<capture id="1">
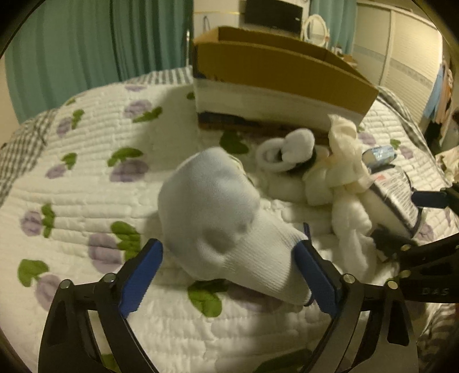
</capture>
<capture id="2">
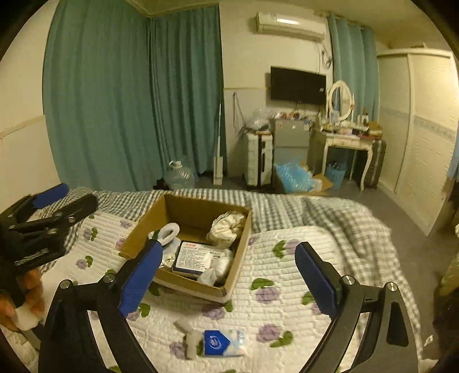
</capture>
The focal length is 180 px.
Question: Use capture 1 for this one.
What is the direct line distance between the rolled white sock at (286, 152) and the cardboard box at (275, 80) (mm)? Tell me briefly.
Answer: Roughly 74 millimeters in a straight line.

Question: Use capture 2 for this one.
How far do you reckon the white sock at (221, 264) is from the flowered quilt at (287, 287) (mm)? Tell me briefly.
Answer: About 155 millimeters apart.

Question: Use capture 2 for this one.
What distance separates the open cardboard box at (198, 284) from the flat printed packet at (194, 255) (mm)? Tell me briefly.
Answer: roughly 87 millimeters

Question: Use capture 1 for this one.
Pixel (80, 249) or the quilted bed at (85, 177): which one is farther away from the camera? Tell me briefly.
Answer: The quilted bed at (85, 177), by depth.

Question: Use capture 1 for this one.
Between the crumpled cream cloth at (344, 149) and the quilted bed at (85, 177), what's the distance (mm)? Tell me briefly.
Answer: Just about 284 millimeters.

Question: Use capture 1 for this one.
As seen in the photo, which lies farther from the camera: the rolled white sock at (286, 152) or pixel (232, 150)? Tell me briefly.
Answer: Pixel (232, 150), I'd say.

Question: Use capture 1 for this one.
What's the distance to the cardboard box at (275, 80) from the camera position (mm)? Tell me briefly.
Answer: I'd say 144 millimeters.

